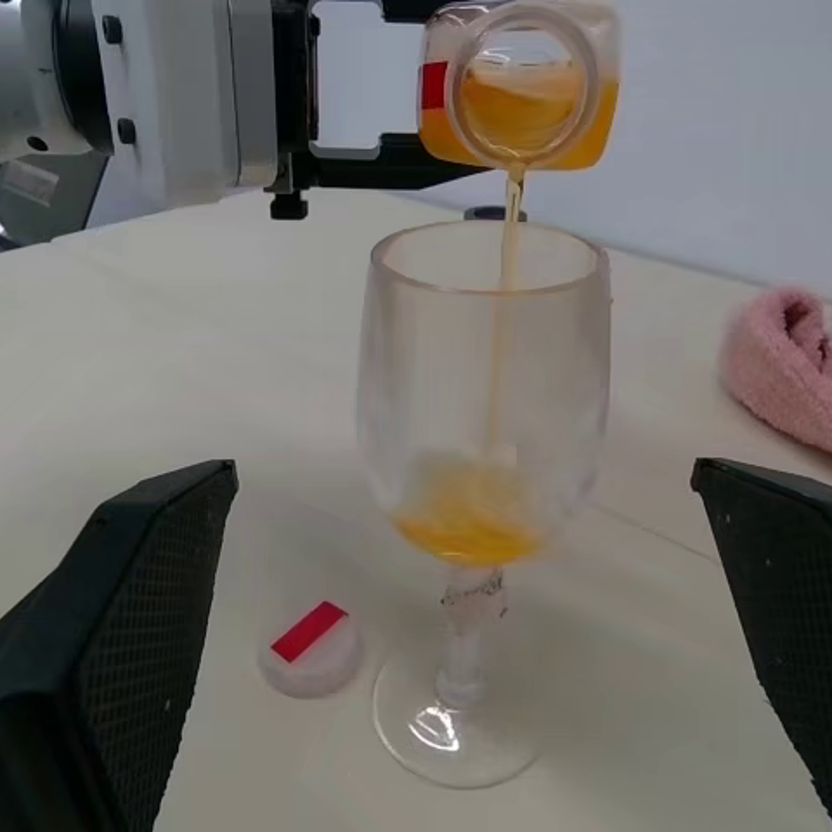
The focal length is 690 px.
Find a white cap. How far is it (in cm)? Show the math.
Position in the image: (316, 647)
Edges: (280, 690), (356, 621)
Size in pixels = sqrt((356 - 280)^2 + (690 - 621)^2) = 103 px
True size ≈ 3.7 cm
Distance from the camera = focal length * true size / size in pixels = 690 * 3.7 / 103 = 24.8 cm
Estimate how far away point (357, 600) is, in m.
0.287
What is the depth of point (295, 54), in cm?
17.2
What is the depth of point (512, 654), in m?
0.266
